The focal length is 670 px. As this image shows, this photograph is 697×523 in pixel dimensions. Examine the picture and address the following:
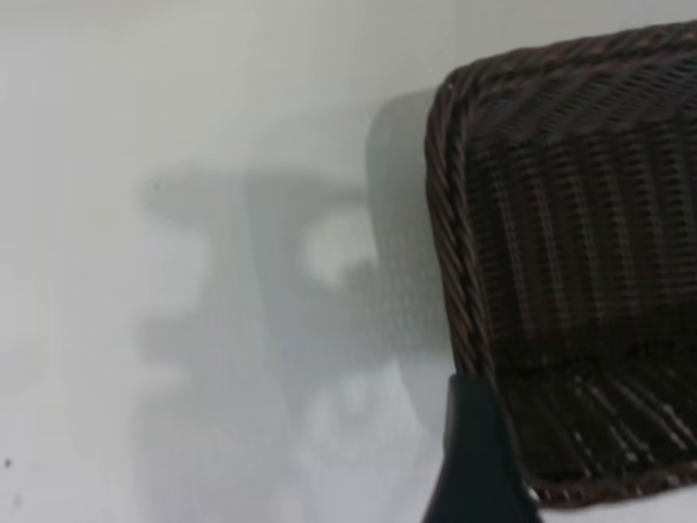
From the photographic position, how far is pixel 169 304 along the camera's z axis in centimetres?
36.4

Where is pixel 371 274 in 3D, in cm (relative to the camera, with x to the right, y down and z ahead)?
(0.9, 0.3, 37.8)

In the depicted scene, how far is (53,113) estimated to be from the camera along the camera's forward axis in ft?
1.154

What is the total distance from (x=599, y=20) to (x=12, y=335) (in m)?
0.369

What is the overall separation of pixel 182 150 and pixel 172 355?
0.365 ft

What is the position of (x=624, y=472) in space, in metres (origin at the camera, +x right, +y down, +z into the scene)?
(0.117, 0.089, 0.295)

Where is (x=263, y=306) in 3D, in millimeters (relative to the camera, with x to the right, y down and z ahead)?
(-52, 21, 370)

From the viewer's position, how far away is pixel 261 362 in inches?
14.62

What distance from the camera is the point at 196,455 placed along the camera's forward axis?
368 mm

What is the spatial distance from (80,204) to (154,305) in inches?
2.59

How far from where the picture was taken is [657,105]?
1.188ft

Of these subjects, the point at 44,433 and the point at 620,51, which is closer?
the point at 620,51

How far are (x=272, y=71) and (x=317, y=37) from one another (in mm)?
31

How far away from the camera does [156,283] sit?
362 millimetres

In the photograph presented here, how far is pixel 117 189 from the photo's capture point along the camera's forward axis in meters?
0.358

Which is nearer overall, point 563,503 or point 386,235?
point 563,503

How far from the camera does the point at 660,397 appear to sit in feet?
1.106

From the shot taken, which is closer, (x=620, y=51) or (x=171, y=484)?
(x=620, y=51)

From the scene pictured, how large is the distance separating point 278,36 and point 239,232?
0.358 feet

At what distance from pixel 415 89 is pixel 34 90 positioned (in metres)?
0.202

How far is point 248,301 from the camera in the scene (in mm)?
369
